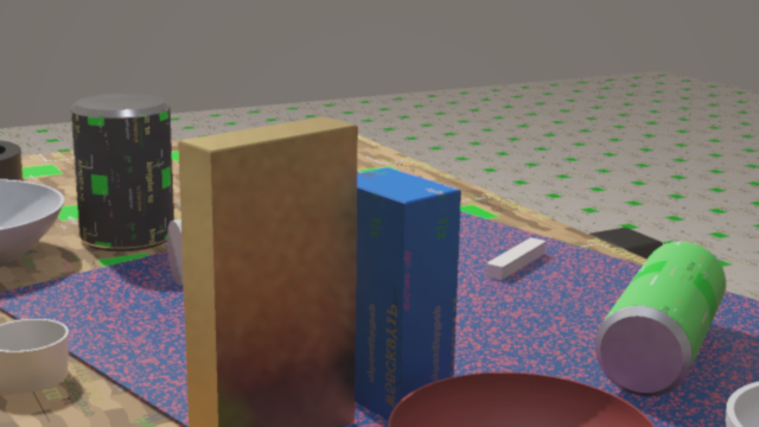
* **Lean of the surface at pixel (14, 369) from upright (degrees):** 4
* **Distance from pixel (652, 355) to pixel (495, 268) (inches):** 8.0
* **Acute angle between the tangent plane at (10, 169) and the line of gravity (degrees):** 0
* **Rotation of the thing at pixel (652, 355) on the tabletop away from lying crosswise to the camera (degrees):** 65
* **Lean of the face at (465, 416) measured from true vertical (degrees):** 47
